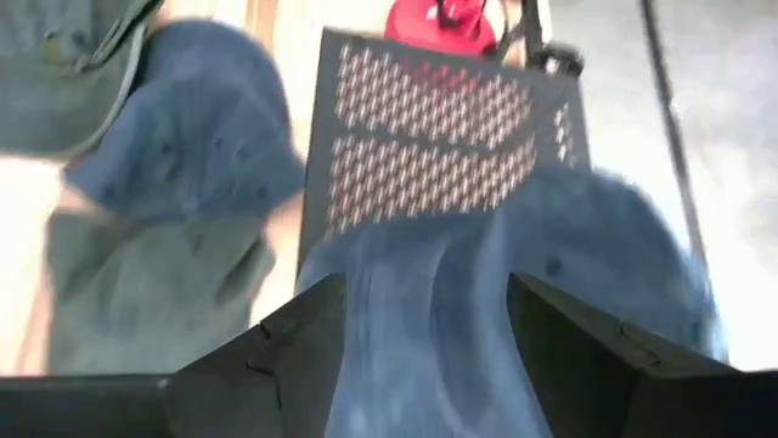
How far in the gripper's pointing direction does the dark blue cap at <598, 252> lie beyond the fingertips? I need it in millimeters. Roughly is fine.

100 mm.

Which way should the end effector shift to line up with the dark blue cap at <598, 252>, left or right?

Right.

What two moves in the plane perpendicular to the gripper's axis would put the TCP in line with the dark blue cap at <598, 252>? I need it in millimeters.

Right: 100 mm and down: 36 mm.

